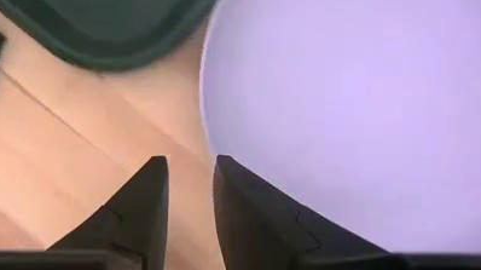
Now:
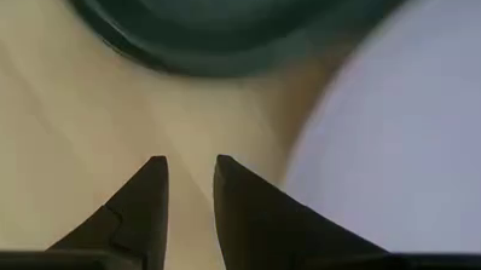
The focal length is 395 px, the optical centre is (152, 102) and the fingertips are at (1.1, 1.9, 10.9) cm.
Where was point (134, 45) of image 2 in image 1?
[93, 62]
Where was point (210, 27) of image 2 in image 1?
[137, 34]
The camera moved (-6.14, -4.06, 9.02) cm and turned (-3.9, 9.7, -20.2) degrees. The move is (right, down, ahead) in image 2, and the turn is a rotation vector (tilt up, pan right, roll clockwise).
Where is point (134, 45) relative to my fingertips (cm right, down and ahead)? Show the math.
In image 1: (93, 62)
Lens distortion: small
Corrected for the turn = (93, 62) rotated by (3.9, -9.7, 20.2) degrees = (46, 2)
Disparity in x = 46 - 134 = -88 px
Pixels from centre = 46 - 152 = -106 px
Depth = (focal length × move right - pixels from centre × move ahead) / disparity = (395 × (-6.14) - (-106) × 9.02) / (-88) = (-2425.3 - (-956.12)) / (-88) = -1469.18 / (-88) = 16.7 cm
Right of the camera = (x - centre x) × depth / focal length = (134 - 152) × 16.7 / 395 = -0.8 cm
Down from the camera = (y - centre y) × depth / focal length = (45 - 102) × 16.7 / 395 = -2.4 cm
Offset = (right, down, depth) - fingertips = (-0.8, -2.4, 16.7) - (1.1, 1.9, 10.9) = (-1.9, -4.3, 5.8) cm
Would the fingertips close on that exact spot? no
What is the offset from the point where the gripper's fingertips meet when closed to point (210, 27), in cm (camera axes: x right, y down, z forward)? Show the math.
In image 1: (137, 34)
Lens distortion: small
Corrected for the turn = (137, 34) rotated by (3.9, -9.7, 20.2) degrees = (100, -8)
Disparity in x = 100 - 210 = -110 px
Pixels from centre = 100 - 152 = -52 px
Depth = (focal length × move right - pixels from centre × move ahead) / disparity = (395 × (-6.14) - (-52) × 9.02) / (-110) = (-2425.3 - (-469.04)) / (-110) = -1956.26 / (-110) = 17.8 cm
Right of the camera = (x - centre x) × depth / focal length = (210 - 152) × 17.8 / 395 = 2.6 cm
Down from the camera = (y - centre y) × depth / focal length = (27 - 102) × 17.8 / 395 = -3.4 cm
Offset = (right, down, depth) - fingertips = (2.6, -3.4, 17.8) - (1.1, 1.9, 10.9) = (1.5, -5.3, 6.9) cm
Would the fingertips close on that exact spot? no
